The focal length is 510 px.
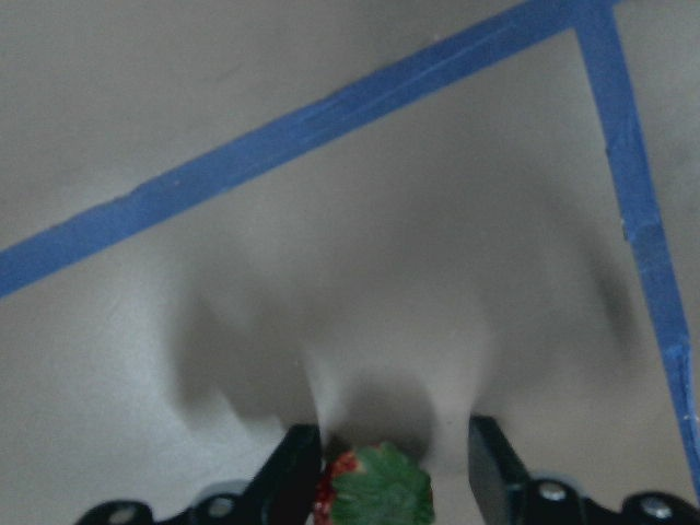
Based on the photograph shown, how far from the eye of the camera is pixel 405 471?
0.136 meters

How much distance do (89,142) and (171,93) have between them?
2.2 cm

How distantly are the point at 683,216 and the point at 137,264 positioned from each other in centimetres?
14.6

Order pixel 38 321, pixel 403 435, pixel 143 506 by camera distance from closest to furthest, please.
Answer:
pixel 143 506 < pixel 38 321 < pixel 403 435

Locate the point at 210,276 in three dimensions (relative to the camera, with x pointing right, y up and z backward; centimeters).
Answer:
(-3.6, -0.3, -12.9)

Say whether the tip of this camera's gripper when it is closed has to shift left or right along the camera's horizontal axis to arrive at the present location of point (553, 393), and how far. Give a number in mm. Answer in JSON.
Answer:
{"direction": "right", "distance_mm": 48}

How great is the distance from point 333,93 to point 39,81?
6.6cm

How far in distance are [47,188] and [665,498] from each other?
15.2 centimetres

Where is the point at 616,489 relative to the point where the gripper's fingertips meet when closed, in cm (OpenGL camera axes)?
(7.3, -1.4, -0.1)

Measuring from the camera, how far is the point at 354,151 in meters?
0.125

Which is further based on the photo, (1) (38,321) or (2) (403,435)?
(2) (403,435)

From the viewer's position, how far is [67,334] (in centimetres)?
12.9

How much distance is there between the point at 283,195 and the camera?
0.126 meters

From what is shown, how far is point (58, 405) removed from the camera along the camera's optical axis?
13.4cm

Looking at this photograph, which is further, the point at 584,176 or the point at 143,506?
the point at 584,176

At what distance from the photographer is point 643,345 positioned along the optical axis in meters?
0.149

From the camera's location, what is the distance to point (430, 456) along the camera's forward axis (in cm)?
15.1

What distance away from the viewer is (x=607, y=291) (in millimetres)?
143

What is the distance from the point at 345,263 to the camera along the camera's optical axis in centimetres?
13.2

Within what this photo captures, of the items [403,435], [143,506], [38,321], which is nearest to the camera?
[143,506]

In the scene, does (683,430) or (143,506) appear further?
(683,430)

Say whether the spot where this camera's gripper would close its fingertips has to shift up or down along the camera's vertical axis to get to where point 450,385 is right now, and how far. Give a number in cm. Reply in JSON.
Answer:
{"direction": "up", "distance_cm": 2.3}

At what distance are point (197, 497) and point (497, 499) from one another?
0.083 m

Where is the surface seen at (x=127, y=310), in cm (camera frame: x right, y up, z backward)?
(-5.7, -1.2, -12.9)

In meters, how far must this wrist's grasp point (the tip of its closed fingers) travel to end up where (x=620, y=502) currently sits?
0.078

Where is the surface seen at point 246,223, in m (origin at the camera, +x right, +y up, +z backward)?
(-0.026, 0.010, -0.127)

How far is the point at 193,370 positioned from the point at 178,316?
16 millimetres
